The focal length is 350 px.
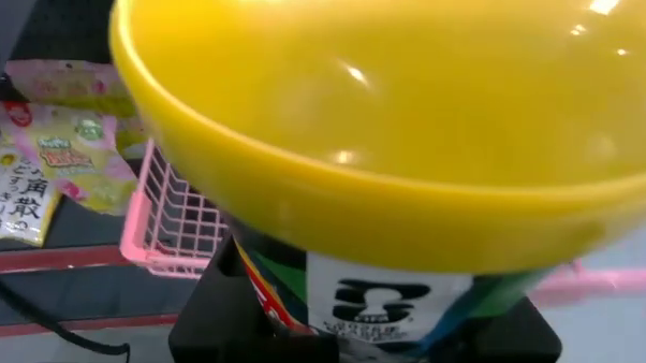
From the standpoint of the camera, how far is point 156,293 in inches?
36.17

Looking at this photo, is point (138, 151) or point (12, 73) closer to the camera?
point (12, 73)

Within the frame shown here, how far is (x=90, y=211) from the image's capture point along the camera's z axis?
1.937 ft

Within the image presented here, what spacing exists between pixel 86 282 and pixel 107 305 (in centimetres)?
8.7

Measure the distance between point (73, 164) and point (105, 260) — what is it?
0.18 metres

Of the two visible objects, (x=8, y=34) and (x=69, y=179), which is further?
(x=69, y=179)

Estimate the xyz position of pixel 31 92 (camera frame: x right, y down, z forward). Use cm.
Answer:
(-42.7, -13.0, 50.4)

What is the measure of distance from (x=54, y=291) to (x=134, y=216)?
77.0cm

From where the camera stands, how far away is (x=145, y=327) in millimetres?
911

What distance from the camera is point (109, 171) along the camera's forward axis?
1.652ft

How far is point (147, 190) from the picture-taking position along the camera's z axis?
1.306 ft

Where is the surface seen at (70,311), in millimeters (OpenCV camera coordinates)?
(-651, 336, 884)

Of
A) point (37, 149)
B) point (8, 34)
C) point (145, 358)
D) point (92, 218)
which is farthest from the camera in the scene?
point (145, 358)

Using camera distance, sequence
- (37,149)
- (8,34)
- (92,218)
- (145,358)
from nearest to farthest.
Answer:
(8,34) → (37,149) → (92,218) → (145,358)

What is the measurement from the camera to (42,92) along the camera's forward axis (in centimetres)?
50.6

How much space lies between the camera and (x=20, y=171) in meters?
0.59

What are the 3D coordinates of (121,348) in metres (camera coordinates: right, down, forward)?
(-0.545, 0.452, 0.932)

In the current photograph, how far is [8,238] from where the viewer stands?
55.5cm

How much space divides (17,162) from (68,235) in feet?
0.53

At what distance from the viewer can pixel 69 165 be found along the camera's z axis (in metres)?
0.50

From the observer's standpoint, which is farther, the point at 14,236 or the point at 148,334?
the point at 148,334

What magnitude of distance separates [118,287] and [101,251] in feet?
1.38

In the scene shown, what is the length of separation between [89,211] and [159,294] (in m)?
0.41
